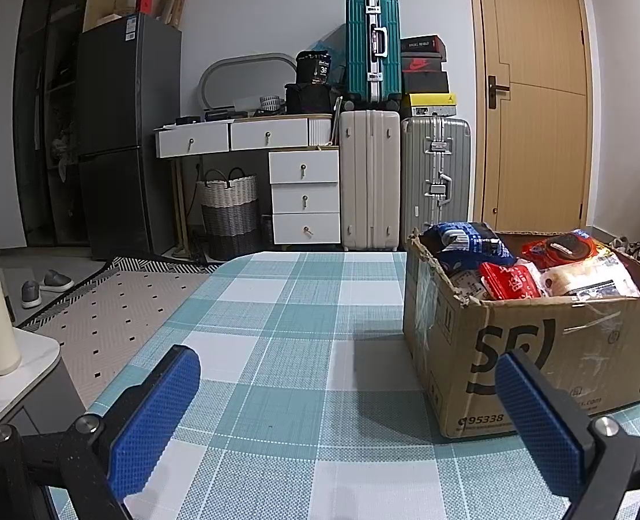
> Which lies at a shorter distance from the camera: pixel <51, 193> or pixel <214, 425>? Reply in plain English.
Between pixel <51, 193> and pixel <214, 425>, the one that comes first in depth is pixel <214, 425>.
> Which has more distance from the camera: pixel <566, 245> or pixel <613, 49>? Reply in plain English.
Of pixel <613, 49> and pixel <566, 245>, the camera is farther from pixel <613, 49>.
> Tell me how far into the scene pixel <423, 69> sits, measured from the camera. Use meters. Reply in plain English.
Pixel <423, 69> appears at a camera distance of 1.65 m.
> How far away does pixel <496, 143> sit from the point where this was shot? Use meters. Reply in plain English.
From the lens, pixel <496, 143> is about 2.05 m away.
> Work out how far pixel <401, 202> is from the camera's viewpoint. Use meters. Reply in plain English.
From where the picture was taken, pixel <401, 202> is about 1.75 m away.
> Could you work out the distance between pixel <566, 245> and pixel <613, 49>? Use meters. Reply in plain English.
The actual distance between pixel <566, 245> and pixel <613, 49> is close to 2.68 m.
